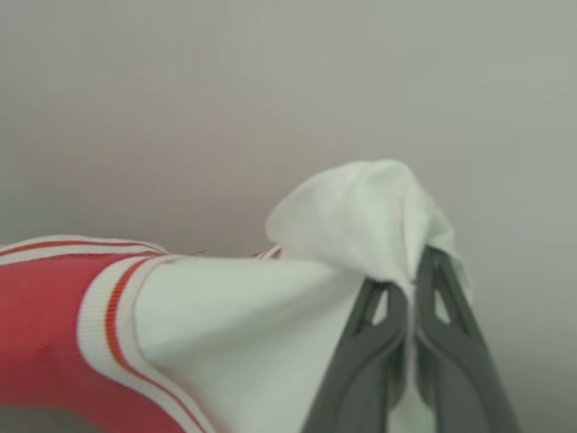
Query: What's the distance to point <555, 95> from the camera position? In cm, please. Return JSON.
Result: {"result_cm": 24.2}
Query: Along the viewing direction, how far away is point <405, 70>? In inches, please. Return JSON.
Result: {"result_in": 10.5}
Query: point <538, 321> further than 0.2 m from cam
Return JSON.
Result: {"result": true}
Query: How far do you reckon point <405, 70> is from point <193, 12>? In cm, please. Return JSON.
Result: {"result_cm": 12.0}
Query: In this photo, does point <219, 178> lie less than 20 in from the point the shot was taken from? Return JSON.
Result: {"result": true}
